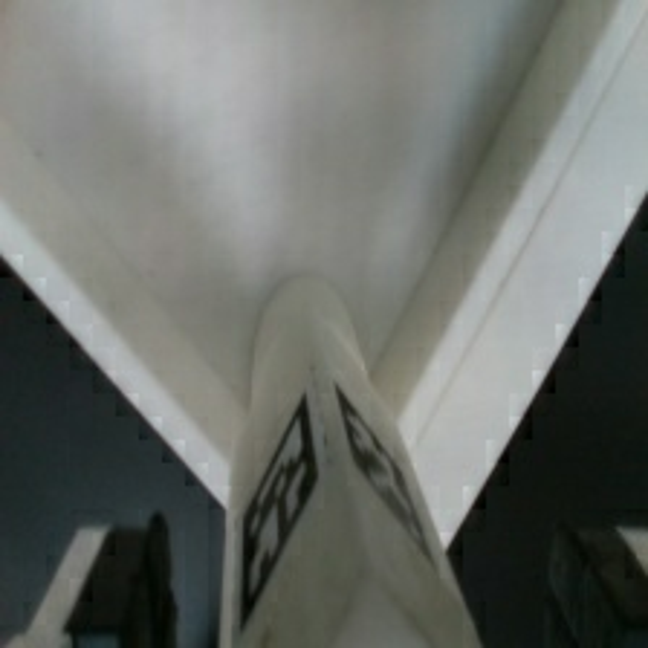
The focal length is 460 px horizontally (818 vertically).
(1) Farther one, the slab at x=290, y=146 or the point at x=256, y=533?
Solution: slab at x=290, y=146
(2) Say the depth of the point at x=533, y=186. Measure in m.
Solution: 0.12
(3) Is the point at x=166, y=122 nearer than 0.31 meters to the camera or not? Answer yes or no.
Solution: Yes
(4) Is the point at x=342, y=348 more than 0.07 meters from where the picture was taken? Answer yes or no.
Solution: Yes
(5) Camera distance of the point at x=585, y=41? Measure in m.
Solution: 0.12
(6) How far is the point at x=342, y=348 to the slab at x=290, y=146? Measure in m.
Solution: 0.04
